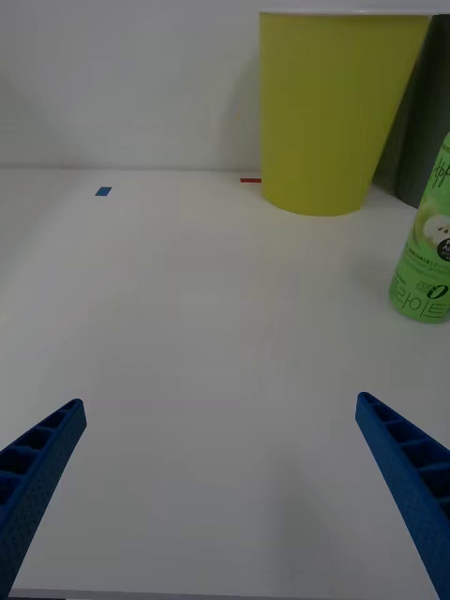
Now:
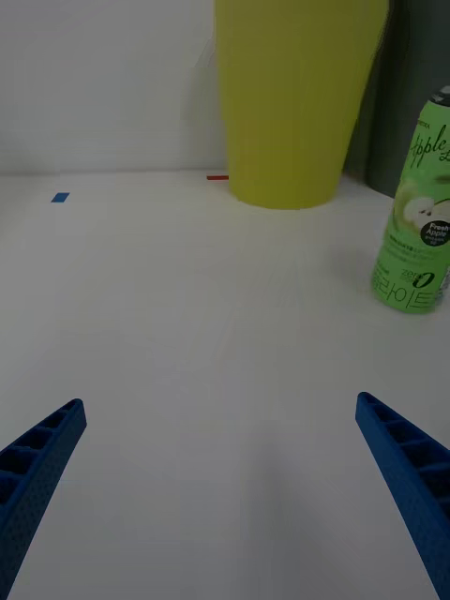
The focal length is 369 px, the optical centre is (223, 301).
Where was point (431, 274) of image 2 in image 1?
[445, 286]
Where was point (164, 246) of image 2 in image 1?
[197, 243]
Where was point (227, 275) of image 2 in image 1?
[254, 274]
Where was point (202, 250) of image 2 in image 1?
[233, 249]
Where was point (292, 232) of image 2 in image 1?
[318, 237]
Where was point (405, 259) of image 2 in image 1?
[421, 271]
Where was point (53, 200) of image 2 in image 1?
[97, 194]
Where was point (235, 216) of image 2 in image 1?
[265, 219]
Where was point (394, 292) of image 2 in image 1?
[409, 301]
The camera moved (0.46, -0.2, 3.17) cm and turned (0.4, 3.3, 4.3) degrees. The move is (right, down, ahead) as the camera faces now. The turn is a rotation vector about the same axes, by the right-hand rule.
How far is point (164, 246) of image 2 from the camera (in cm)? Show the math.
In image 1: (197, 243)
Lens distortion: small
With the camera's turn undone = (197, 243) rotated by (-0.4, -3.3, -4.3) degrees = (171, 248)
Parallax in x = 171 - 164 = 7 px, too small to triangulate
Estimated depth: about 42.5 cm
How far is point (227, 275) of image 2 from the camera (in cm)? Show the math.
In image 1: (254, 274)
Lens distortion: small
With the camera's turn undone = (254, 274) rotated by (-0.4, -3.3, -4.3) degrees = (231, 275)
Parallax in x = 231 - 227 = 4 px, too small to triangulate
Estimated depth: about 37.6 cm
